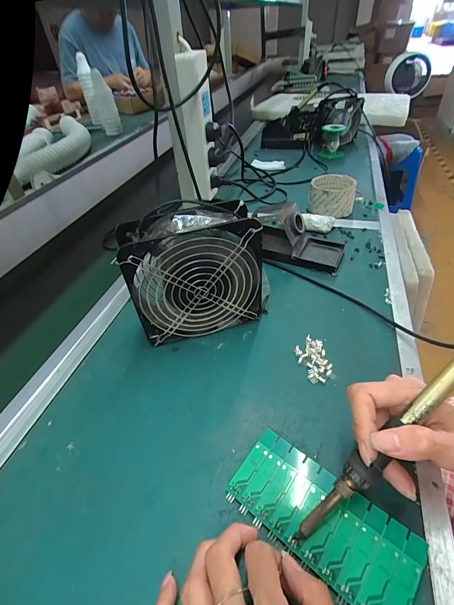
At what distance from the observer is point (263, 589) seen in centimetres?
17.4

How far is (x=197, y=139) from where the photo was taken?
0.53 m

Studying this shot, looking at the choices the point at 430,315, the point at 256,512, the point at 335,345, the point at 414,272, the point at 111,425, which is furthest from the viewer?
the point at 430,315

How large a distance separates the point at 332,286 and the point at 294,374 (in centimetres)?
16.1

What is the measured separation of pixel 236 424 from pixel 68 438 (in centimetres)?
17.0

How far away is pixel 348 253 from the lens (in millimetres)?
495

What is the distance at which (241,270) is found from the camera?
1.115 ft

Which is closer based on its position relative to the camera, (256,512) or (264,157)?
(256,512)

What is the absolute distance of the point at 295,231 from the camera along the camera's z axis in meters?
0.47

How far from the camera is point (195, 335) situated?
38.6 cm

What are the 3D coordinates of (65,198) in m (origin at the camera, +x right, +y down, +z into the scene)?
(-0.326, -0.211, 0.612)

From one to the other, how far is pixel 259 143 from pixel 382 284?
27.69 inches

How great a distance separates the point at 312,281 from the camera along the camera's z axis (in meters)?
0.46

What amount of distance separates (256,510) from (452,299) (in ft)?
5.34

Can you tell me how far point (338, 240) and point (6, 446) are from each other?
54.1cm

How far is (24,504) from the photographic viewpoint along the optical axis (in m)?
0.27

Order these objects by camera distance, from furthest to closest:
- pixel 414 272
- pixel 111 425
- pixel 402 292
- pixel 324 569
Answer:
pixel 414 272 > pixel 402 292 > pixel 111 425 > pixel 324 569

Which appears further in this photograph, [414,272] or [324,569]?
[414,272]

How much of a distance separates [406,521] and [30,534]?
11.73 inches

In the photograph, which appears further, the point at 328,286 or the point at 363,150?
the point at 363,150

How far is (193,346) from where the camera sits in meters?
0.38

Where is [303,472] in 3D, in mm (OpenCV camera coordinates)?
(65, 145, 258)

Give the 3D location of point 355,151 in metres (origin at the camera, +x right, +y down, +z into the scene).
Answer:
(0.378, -0.445, 0.892)
